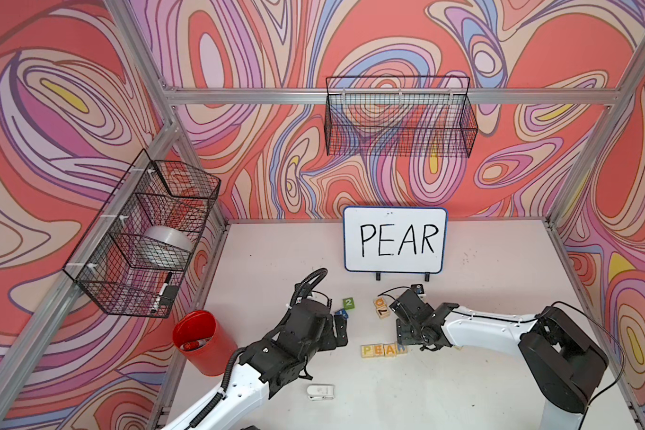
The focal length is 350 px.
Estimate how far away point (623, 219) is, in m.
0.92
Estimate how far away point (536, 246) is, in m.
1.16
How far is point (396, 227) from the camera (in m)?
1.00
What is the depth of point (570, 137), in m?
1.03
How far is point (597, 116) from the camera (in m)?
0.97
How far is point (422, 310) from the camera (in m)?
0.74
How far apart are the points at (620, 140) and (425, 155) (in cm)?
53.0
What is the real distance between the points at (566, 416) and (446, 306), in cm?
26.8
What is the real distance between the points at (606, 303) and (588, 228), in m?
0.23
